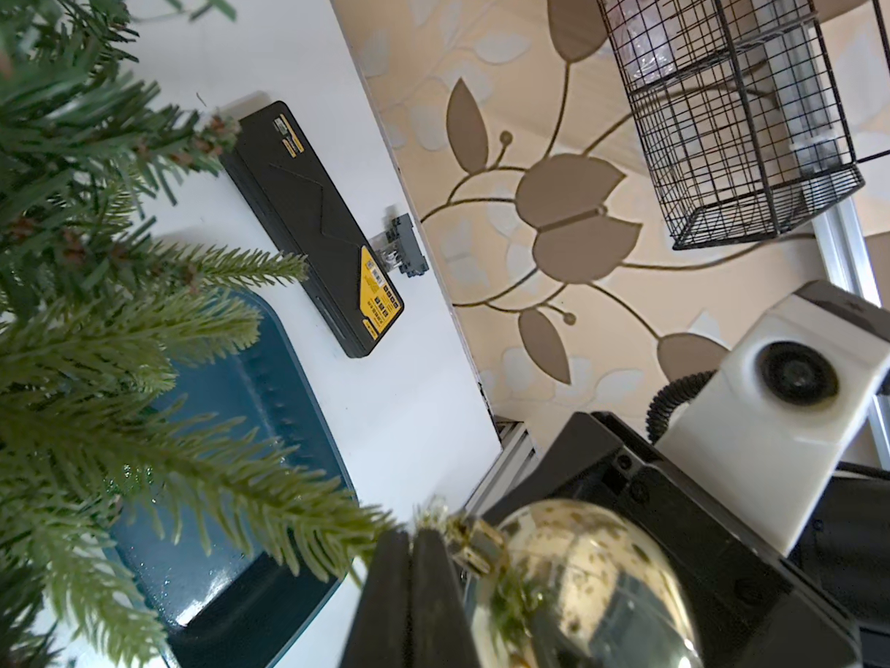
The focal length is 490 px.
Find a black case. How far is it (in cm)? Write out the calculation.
Position in the image: (275, 168)
Endpoints: (245, 117), (378, 342)
Apparent size = √((378 − 245)² + (342 − 117)²) = 261 px
Actual size ≈ 24.6 cm
Distance = focal length × actual size ÷ apparent size = 490 × 24.6 ÷ 261 = 46.2 cm
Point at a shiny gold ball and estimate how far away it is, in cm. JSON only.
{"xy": [582, 619], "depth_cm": 11.4}
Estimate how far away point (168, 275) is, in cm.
11.8
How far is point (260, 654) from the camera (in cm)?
34.3
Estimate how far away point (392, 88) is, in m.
0.679
